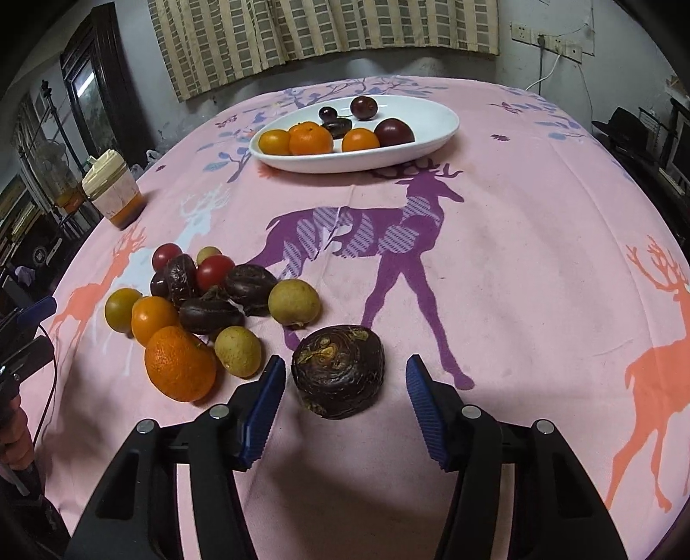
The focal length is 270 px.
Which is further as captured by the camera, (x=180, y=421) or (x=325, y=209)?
(x=325, y=209)

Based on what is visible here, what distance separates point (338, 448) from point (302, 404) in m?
0.029

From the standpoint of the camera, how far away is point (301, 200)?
22.4cm

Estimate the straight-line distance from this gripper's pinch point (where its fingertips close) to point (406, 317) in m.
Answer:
0.041

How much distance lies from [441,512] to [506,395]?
0.063 meters

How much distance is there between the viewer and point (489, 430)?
63 mm

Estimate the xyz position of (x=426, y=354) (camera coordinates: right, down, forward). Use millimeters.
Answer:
(40, 31, 128)

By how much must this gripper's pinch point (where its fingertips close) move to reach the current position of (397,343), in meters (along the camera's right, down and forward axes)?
(0.025, -0.010, 0.006)

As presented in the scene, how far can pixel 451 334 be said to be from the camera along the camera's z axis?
13.1 cm

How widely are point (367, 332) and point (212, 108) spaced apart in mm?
1444

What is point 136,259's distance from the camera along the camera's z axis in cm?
23.3

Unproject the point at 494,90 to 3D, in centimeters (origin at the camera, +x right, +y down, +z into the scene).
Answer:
(34.1, -47.0, 40.5)

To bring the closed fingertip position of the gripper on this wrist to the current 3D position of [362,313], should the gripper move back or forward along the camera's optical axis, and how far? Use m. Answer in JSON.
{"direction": "forward", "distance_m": 0.020}

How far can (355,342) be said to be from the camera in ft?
0.379

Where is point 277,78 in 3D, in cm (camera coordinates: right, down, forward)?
(-30.0, -92.8, 83.8)

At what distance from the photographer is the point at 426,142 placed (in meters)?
0.197

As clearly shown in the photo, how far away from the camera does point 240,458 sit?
0.061 m

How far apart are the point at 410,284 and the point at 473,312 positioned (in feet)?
0.134

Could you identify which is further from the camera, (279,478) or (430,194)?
(430,194)

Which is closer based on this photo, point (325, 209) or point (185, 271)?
point (185, 271)

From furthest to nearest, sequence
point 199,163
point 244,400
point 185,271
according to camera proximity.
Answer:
point 199,163 → point 185,271 → point 244,400

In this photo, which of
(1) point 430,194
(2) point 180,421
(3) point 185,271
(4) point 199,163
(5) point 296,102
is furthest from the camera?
(5) point 296,102

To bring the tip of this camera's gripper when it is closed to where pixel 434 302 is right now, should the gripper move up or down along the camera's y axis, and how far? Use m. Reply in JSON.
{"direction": "up", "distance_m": 0.031}

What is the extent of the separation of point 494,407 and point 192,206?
34.7 cm

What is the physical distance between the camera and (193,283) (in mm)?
155

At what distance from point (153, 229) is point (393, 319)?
307 mm

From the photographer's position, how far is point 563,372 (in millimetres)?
102
